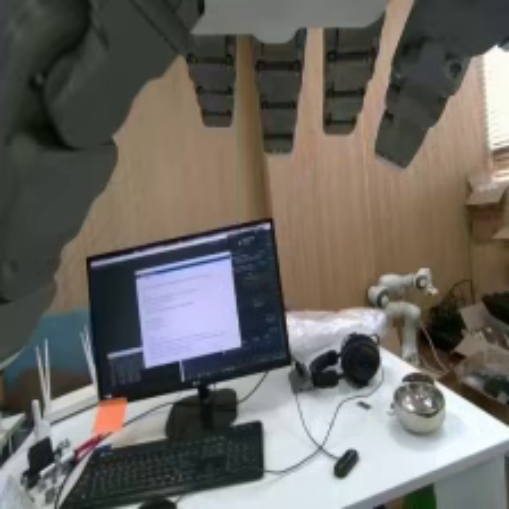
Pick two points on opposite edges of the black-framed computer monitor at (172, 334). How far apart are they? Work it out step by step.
True size ≈ 54.1 cm
Opposite edges: (95, 345), (284, 319)
Size in the image = √((284 - 95)² + (345 - 319)²) = 191 px
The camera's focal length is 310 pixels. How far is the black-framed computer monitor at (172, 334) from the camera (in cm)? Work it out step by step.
Distance = focal length × true size / size in the image = 310 × 54.1 / 191 = 87.8 cm
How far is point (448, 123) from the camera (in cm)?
298.5
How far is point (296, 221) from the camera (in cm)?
256.5
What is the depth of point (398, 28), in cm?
287.1
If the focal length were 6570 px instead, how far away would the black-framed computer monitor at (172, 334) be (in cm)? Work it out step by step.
Distance = focal length × true size / size in the image = 6570 × 54.1 / 191 = 1860.9 cm
